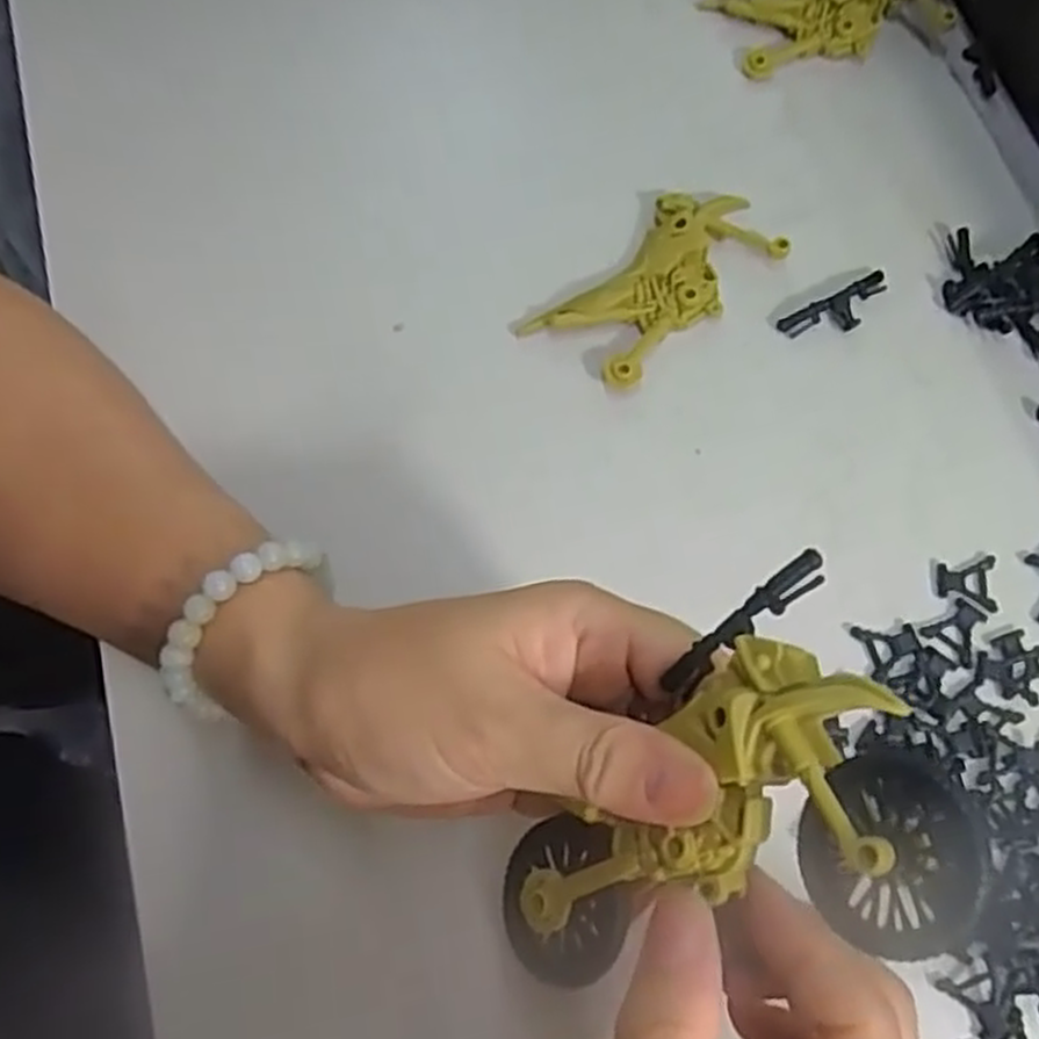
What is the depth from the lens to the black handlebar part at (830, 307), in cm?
35.9
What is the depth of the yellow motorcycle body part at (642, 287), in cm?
35.6
